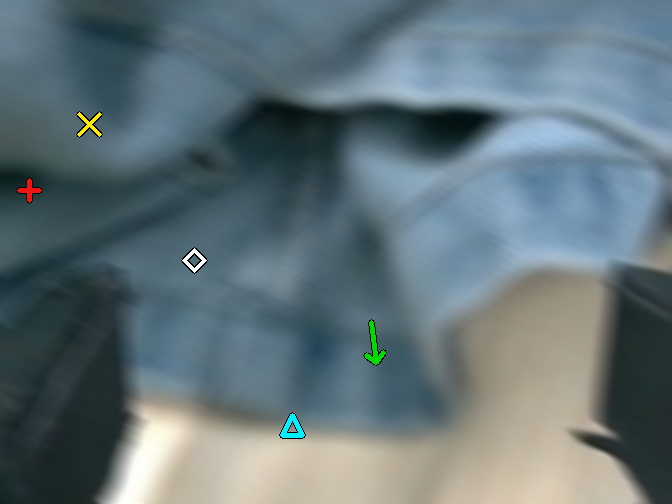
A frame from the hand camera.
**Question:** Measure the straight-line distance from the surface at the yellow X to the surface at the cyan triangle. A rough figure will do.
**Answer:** roughly 63 millimetres

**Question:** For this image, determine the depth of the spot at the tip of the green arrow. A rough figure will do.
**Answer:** 143 millimetres or so.

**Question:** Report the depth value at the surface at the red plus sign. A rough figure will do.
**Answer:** Depth: 138 millimetres.

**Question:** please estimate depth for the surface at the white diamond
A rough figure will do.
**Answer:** Maybe 147 millimetres.

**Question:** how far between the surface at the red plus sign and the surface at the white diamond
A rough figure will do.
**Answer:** Estimated: 33 millimetres.

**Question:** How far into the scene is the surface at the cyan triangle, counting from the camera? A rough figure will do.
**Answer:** Around 136 millimetres.

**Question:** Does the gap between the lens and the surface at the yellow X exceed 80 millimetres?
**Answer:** Yes.

